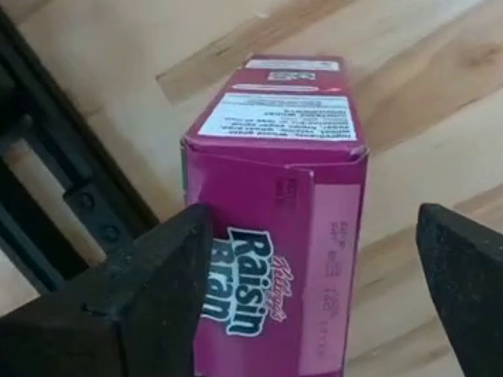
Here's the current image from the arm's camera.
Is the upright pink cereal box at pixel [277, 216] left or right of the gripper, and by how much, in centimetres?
left by 0.9

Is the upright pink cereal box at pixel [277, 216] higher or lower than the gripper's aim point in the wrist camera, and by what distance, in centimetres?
up by 0.4

